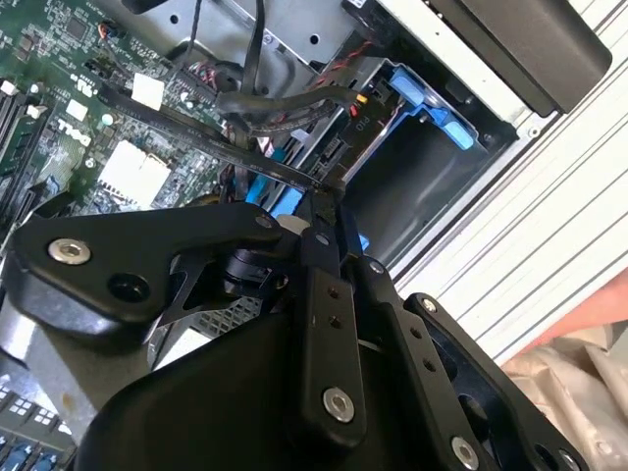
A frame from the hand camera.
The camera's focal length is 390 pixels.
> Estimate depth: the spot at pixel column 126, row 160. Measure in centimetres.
Approx. 31 centimetres.
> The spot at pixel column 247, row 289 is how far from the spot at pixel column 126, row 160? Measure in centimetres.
Approx. 25 centimetres.
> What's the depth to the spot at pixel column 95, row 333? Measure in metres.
Approx. 0.06 metres.
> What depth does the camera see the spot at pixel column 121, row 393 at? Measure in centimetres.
Approx. 6 centimetres.
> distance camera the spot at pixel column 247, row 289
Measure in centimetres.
Approx. 11 centimetres.
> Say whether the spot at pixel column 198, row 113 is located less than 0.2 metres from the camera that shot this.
No.
